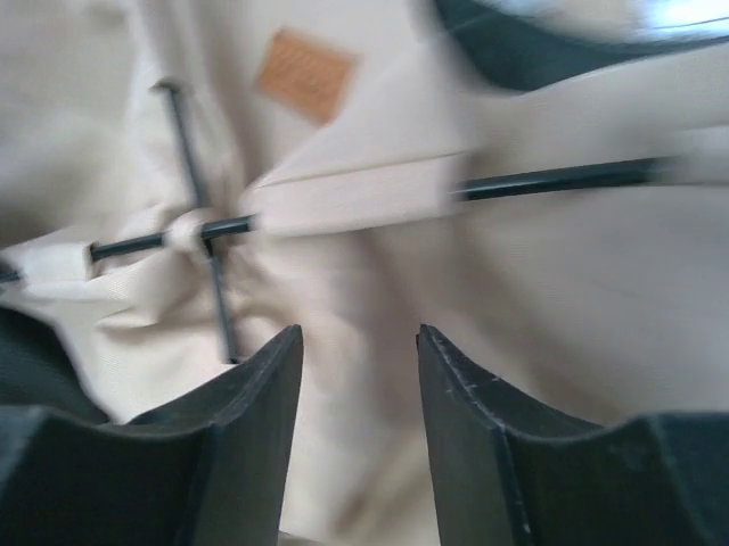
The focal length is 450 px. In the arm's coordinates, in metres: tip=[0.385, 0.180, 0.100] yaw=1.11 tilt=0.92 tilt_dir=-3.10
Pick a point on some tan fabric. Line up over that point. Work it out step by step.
Tan fabric: pixel (583, 295)
Spot straight below the gripper: (430, 310)
Offset right in the image ≈ 0.059 m
Offset up in the image ≈ 0.009 m
Image right, in the arm's axes = (cos(yaw), sin(yaw)) = (cos(1.11), sin(1.11)) = (0.445, 0.896)
Image up, in the arm's axes = (-sin(yaw), cos(yaw)) = (-0.896, 0.445)
Move = offset right · image right + offset up · image up = 0.059 · (0.445, 0.896) + 0.009 · (-0.896, 0.445) = (0.018, 0.057) m
Goal = tip + move = (0.385, 0.180) + (0.018, 0.057) = (0.403, 0.237) m
Length of the move = √(0.018² + 0.057²) = 0.060 m
Lined up before moving (within 0.02 m)? 0.060 ≥ 0.02, so no
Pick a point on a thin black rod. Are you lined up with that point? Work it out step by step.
Thin black rod: pixel (627, 173)
Spot straight below the gripper: (430, 310)
Offset right in the image ≈ 0.073 m
Offset up in the image ≈ 0.053 m
Image right, in the arm's axes = (cos(yaw), sin(yaw)) = (cos(1.11), sin(1.11)) = (0.445, 0.896)
Image up, in the arm's axes = (-sin(yaw), cos(yaw)) = (-0.896, 0.445)
Move = offset right · image right + offset up · image up = 0.073 · (0.445, 0.896) + 0.053 · (-0.896, 0.445) = (-0.015, 0.089) m
Goal = tip + move = (0.385, 0.180) + (-0.015, 0.089) = (0.370, 0.269) m
Length of the move = √((-0.015)² + 0.089²) = 0.090 m
Lined up (within 0.02 m)? 0.090 ≥ 0.02, so no
